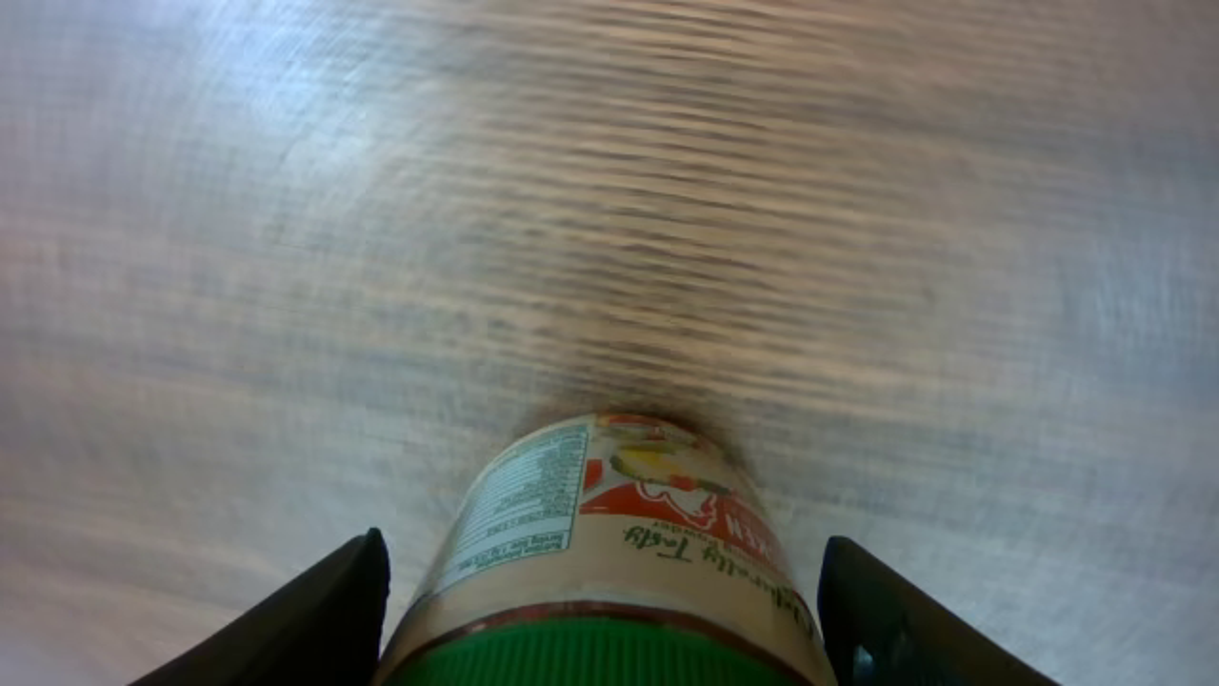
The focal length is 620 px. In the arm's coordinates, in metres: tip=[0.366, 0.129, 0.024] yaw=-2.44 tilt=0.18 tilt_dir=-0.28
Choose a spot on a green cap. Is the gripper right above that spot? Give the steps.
Green cap: at (595, 650)
Spot straight below the gripper: (621, 457)
Gap right in the picture ≈ 0.003 m
Gap up in the picture ≈ 0.014 m (as if seen from straight overhead; perspective puts the point's pixel below the landing spot)
Picture right, in the arm's axes = (cos(yaw), sin(yaw)) = (cos(-2.44), sin(-2.44)) = (-0.764, -0.645)
Picture up, in the arm's axes = (-sin(yaw), cos(yaw)) = (0.645, -0.764)
Move = gap right * picture right + gap up * picture up = 0.003 * (-0.764, -0.645) + 0.014 * (0.645, -0.764) = (0.007, -0.013) m
Goal = tip + move = (0.366, 0.129) + (0.007, -0.013) = (0.373, 0.116) m
Length of the move = sqrt(0.007^2 + (-0.013)^2) = 0.015 m
Lined up (within 0.02 m)? 0.015 < 0.02, so yes
